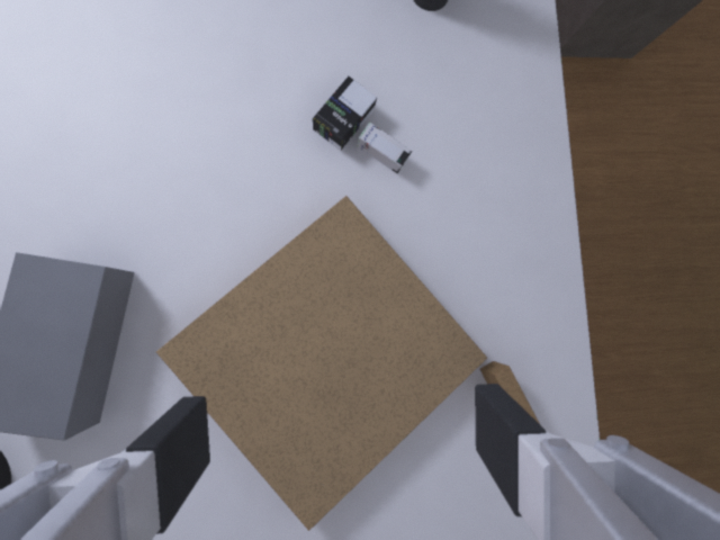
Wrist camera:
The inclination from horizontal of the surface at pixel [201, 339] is 0 degrees.
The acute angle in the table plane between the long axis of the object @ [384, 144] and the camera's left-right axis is 34 degrees.
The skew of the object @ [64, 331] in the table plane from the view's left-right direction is 81 degrees.
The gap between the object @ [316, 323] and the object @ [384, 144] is 6 centimetres.
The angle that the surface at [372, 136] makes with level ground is 1 degree.
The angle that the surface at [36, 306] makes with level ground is 0 degrees.
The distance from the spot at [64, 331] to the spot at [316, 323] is 21 centimetres.
